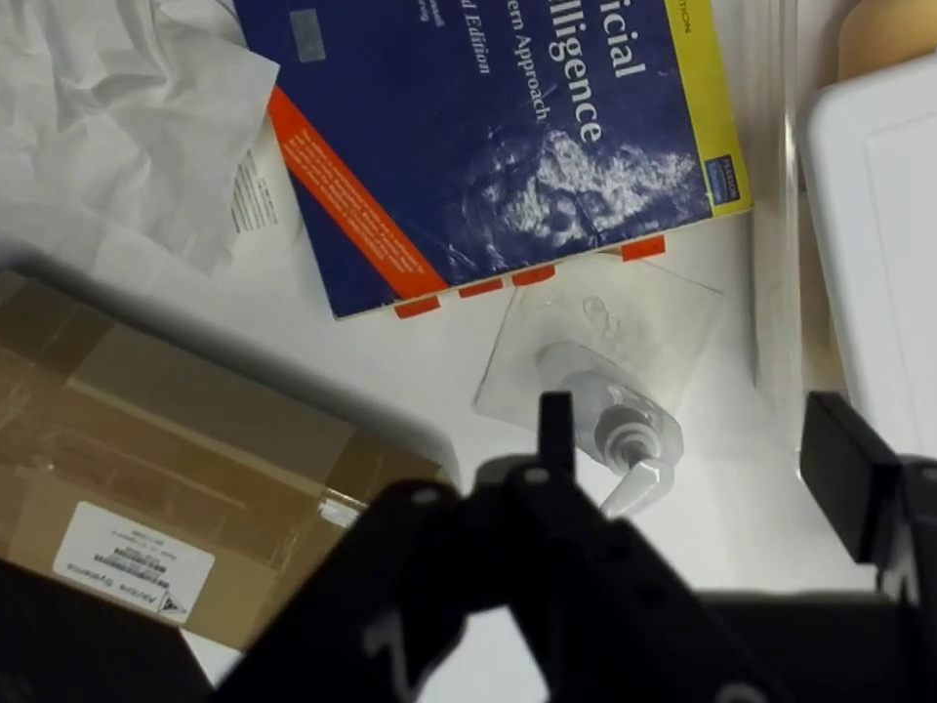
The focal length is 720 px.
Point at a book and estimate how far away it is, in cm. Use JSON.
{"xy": [506, 130], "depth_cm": 38.9}
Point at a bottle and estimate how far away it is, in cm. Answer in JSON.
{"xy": [627, 431], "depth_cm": 32.2}
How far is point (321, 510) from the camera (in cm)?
39.3
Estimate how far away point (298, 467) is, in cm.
39.0
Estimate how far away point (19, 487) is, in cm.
38.0
